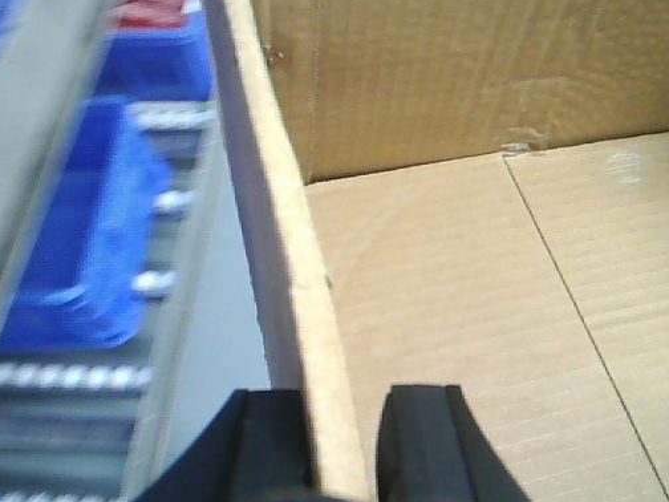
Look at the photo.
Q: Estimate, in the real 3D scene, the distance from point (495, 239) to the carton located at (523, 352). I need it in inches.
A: Approximately 2.5 in.
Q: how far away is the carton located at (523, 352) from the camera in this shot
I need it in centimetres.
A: Somewhere near 31.0 cm.
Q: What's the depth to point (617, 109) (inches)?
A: It's about 14.2 in away.
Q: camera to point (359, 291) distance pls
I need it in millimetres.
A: Looks like 321 mm.
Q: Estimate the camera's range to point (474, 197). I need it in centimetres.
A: 35.6 cm or so.
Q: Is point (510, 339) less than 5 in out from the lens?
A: No.
